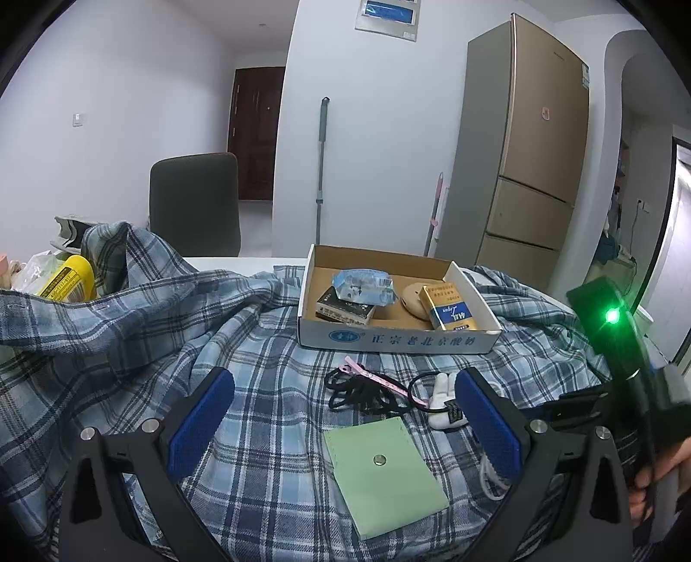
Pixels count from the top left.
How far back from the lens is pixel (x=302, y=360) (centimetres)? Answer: I'd say 26.5 cm.
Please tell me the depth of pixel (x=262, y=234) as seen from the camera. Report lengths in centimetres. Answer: 273.6 cm or so.
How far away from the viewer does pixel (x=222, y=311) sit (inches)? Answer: Close to 10.5 in.
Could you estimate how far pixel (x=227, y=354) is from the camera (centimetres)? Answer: It's about 24.3 cm away.
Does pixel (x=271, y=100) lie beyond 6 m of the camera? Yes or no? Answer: No
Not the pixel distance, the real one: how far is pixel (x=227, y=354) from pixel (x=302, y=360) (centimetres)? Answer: Roughly 7.7 cm.
